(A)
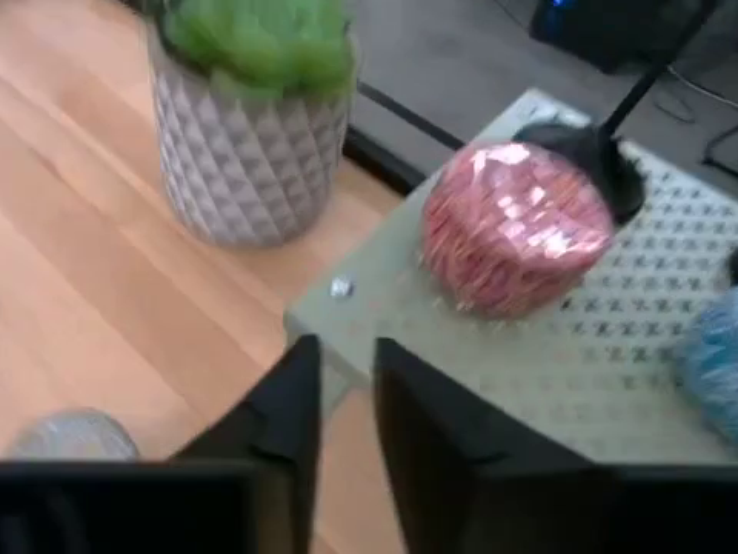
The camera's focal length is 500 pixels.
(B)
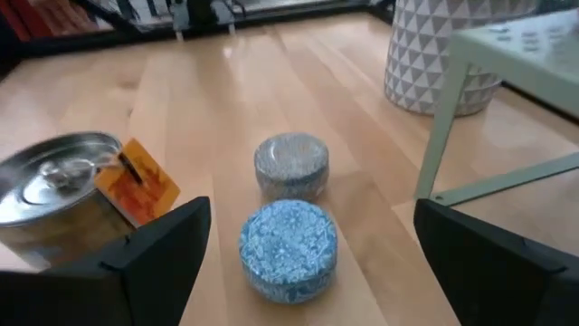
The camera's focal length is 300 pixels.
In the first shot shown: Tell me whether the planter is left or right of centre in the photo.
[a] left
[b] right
a

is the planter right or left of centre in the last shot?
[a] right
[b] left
a

